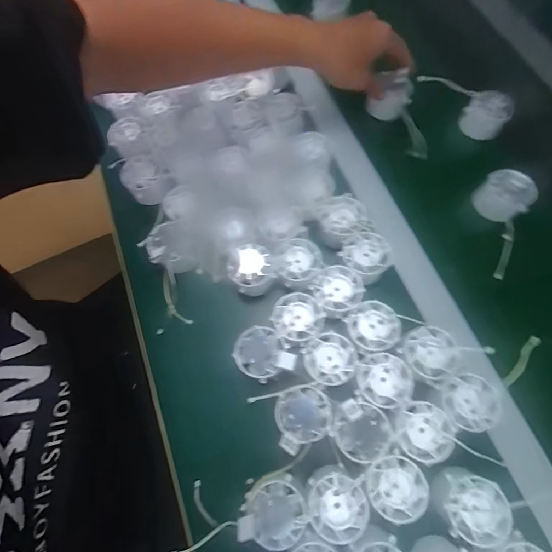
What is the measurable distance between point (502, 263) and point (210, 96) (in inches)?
16.13

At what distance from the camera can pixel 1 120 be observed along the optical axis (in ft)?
0.780

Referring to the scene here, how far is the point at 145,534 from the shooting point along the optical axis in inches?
15.30

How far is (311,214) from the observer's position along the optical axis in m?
0.365

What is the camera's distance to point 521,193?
1.208 feet

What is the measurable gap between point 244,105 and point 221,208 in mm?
147

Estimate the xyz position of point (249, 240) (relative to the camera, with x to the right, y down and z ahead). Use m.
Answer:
(-0.028, -0.039, 0.358)

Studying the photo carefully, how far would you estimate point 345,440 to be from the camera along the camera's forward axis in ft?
0.965

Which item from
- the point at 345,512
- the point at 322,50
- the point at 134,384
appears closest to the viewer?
the point at 345,512

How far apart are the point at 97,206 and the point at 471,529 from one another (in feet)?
1.729

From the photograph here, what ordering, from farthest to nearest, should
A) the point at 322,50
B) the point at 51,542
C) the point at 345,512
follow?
1. the point at 51,542
2. the point at 322,50
3. the point at 345,512

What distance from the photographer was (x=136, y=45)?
28.4 centimetres

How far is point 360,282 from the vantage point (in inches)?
13.54

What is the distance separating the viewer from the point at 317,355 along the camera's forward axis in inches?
12.64

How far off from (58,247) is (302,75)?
16.93 inches

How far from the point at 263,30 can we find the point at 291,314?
0.879 feet

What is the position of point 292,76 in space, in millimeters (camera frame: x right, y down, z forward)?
(23, -285, 467)

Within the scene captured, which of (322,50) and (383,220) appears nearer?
(322,50)

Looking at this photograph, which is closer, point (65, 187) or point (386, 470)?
point (386, 470)

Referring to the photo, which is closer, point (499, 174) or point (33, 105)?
point (33, 105)

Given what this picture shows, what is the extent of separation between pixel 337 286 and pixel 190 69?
0.848 ft

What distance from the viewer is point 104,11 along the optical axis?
256 millimetres

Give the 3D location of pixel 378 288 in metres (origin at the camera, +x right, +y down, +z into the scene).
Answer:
(0.115, 0.014, 0.366)
